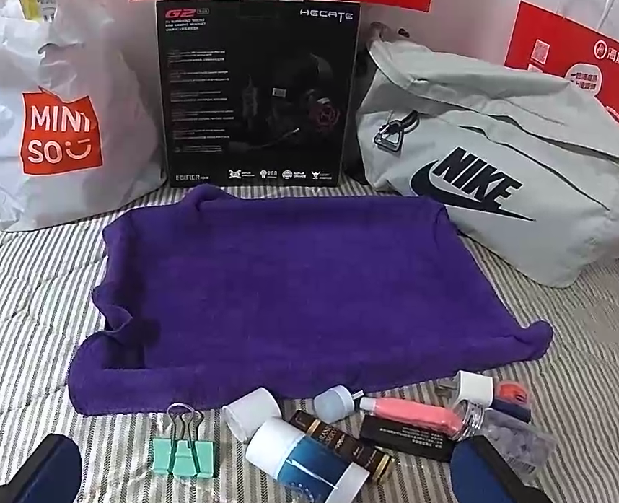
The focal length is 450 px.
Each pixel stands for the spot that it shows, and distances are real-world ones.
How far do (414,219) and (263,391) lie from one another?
26.6cm

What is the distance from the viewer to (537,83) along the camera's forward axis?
40.7 centimetres

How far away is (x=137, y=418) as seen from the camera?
0.928 feet

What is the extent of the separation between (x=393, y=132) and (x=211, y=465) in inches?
15.59

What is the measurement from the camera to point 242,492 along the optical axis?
0.821 ft

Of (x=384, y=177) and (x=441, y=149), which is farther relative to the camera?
(x=384, y=177)

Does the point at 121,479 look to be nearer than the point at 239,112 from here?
Yes

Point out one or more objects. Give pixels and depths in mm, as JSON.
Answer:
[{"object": "white cap", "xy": [250, 412], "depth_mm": 272}, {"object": "purple towel", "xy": [296, 288], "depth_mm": 394}, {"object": "black stick", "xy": [407, 437], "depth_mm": 283}, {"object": "white shopping bag", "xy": [43, 100], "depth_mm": 346}, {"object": "grey sling bag", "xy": [512, 172], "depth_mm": 416}, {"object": "mint binder clip", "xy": [184, 447], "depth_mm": 255}]

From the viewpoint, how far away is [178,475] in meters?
0.252

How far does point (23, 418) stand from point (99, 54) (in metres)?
0.315

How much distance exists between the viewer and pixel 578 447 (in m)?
0.292

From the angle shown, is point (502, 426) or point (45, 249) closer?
point (502, 426)

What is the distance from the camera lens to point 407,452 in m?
0.283

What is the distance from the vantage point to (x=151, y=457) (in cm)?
26.1

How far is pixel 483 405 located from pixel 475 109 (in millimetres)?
316

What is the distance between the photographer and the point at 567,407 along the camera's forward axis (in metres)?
0.322

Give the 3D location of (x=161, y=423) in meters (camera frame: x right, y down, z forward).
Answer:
(-0.104, 0.121, 0.283)

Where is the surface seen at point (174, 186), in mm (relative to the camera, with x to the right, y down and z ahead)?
(-161, -81, 515)
